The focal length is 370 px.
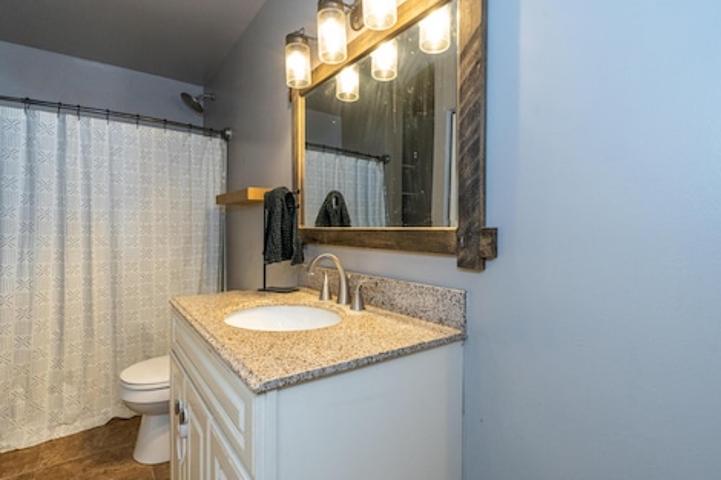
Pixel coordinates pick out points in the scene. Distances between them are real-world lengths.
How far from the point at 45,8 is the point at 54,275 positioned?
4.60 feet

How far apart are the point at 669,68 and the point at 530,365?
0.60m

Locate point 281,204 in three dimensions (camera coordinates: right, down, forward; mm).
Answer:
(-325, -146, 1535)

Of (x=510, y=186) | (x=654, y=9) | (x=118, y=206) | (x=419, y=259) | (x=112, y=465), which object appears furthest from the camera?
(x=118, y=206)

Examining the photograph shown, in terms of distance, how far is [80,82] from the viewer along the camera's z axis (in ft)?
8.26

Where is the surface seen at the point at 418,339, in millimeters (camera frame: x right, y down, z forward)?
(134, 231, 866)

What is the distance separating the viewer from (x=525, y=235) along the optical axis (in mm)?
802

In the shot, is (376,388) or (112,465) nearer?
(376,388)

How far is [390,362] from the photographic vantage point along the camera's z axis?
805 mm

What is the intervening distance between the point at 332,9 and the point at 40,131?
5.67 ft

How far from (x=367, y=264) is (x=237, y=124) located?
4.92 ft

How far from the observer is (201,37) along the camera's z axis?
87.1 inches

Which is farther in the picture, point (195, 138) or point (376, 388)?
point (195, 138)

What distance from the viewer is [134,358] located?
2.16 meters

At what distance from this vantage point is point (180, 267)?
227cm

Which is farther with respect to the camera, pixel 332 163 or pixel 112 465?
pixel 112 465

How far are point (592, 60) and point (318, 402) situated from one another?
83cm

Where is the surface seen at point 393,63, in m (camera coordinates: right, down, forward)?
(0.10, -0.54, 1.14)

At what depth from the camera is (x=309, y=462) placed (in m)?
0.70

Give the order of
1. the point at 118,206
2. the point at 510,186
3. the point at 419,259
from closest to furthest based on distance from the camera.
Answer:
the point at 510,186 < the point at 419,259 < the point at 118,206

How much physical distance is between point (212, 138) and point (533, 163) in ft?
6.93

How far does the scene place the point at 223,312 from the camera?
1167mm

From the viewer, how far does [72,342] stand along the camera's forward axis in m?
2.00
